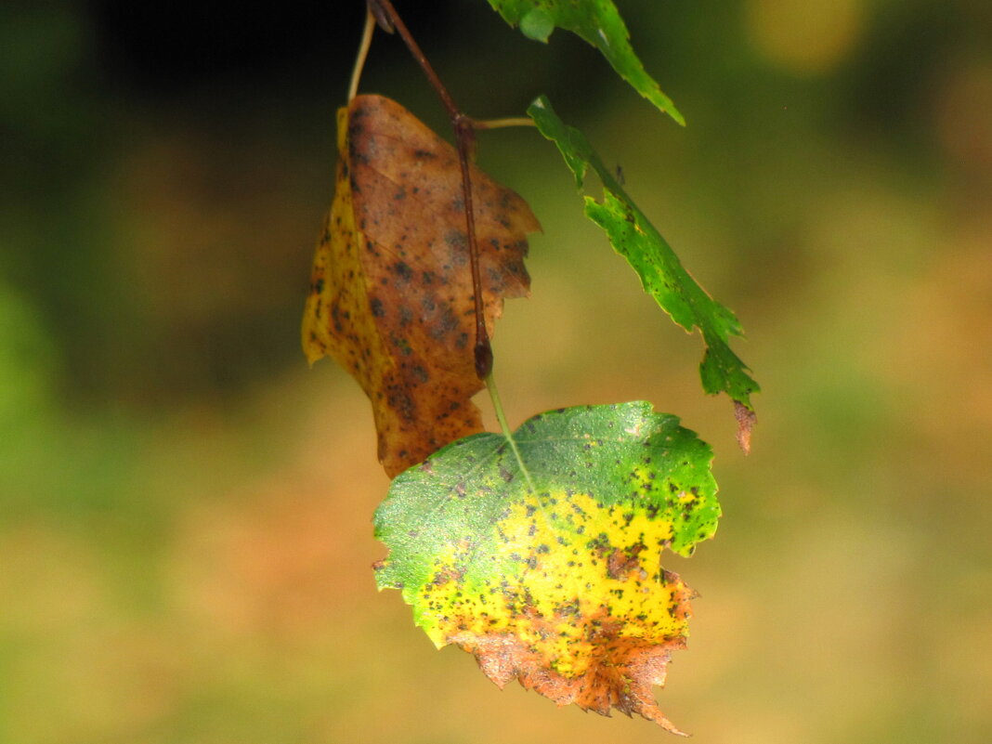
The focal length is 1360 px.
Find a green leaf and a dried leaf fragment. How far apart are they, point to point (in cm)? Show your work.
Green leaf: pixel (556, 551), depth ≈ 15.2 cm
Dried leaf fragment: pixel (410, 277), depth ≈ 16.8 cm
Gap across the image ≈ 3.6 cm
Depth gap = 16.8 - 15.2 = 1.6 cm
Distance = sqrt(gap across the image^2 + depth gap^2) = sqrt(3.6^2 + 1.6^2) = 3.9 cm
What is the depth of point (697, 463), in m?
0.15
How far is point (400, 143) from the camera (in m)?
0.17
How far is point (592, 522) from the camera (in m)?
0.15
